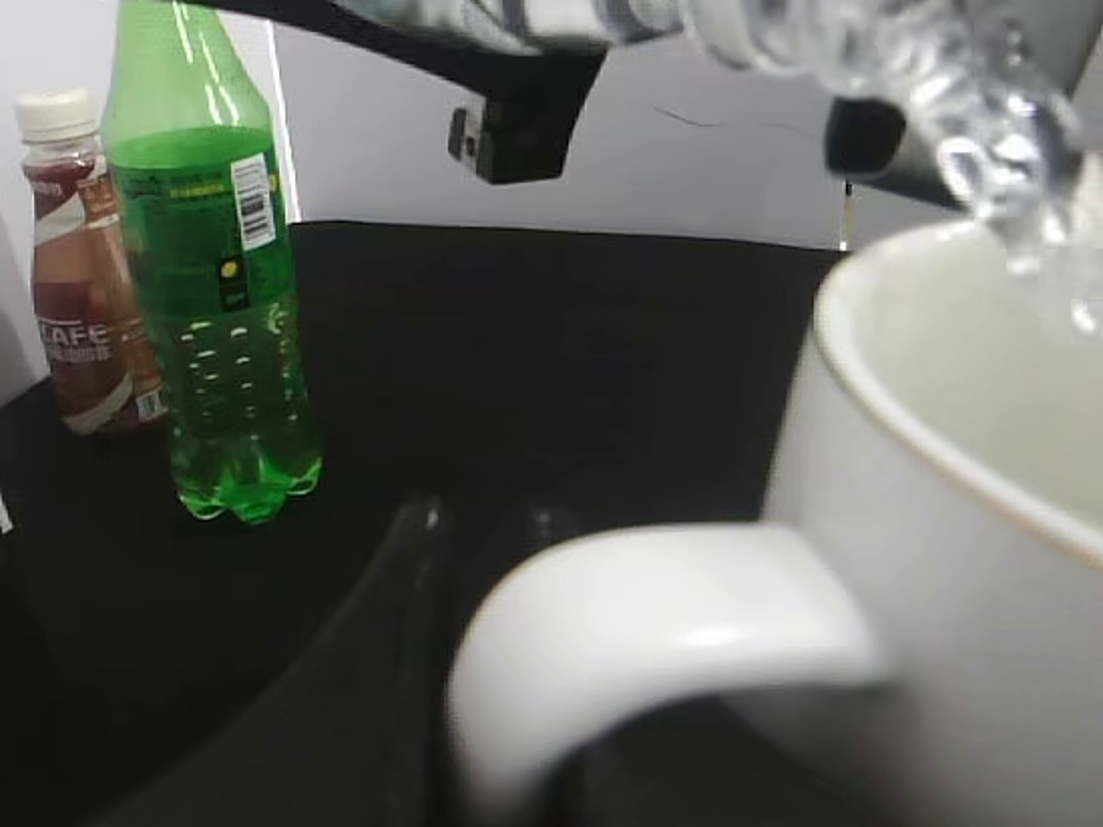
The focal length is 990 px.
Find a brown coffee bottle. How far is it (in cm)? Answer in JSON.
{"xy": [75, 265], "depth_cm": 44.6}
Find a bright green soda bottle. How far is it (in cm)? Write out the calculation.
Location: (209, 286)
Edges: (131, 271), (287, 243)
Size in the image = sqrt((287 - 131)^2 + (271 - 243)^2) = 158 px
Physical size: about 5.8 cm
Distance from the camera = focal length * physical size / size in the image = 990 * 5.8 / 158 = 36.3 cm
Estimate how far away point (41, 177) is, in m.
0.439
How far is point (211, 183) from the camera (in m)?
0.352
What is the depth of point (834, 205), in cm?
64.8
